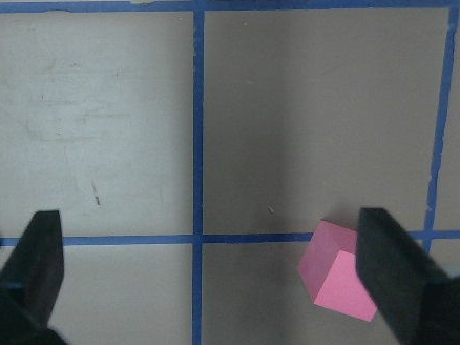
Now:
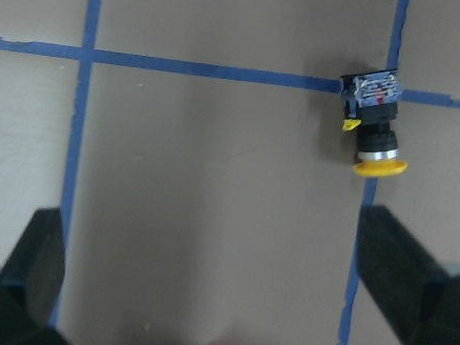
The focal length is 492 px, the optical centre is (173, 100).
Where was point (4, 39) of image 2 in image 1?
[132, 2]
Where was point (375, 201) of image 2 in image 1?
[449, 94]
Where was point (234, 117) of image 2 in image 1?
[324, 39]
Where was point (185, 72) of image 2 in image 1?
[280, 8]
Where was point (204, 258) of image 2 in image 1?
[309, 155]
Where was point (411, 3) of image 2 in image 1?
out of view
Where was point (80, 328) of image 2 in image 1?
[218, 218]
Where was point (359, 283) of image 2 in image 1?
[439, 161]
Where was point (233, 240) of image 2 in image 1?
[332, 138]
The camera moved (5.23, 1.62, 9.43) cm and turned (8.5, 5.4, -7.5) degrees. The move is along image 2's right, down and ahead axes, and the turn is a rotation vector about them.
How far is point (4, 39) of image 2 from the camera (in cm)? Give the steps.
Match in image 1: (132, 2)
Lens distortion: small
Without the rotation = (132, 2) rotated by (-8.5, -5.4, 7.5) degrees = (94, 68)
Parallax in x = 94 - 4 = 90 px
Pixels from centre = 94 - 173 = -79 px
Depth = (focal length * move right - pixels from centre * move ahead) / parallax = (492 * 5.23 - (-79) * 9.43) / 90 = (2573.16 - (-744.97)) / 90 = 3318.13 / 90 = 36.9 cm
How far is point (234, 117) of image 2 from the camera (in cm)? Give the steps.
Match in image 1: (324, 39)
Lens distortion: small
Without the rotation = (324, 39) rotated by (-8.5, -5.4, 7.5) degrees = (276, 129)
Parallax in x = 276 - 234 = 42 px
Pixels from centre = 276 - 173 = 103 px
Depth = (focal length * move right - pixels from centre * move ahead) / parallax = (492 * 5.23 - 103 * 9.43) / 42 = (2573.16 - 971.29) / 42 = 1601.87 / 42 = 38.1 cm
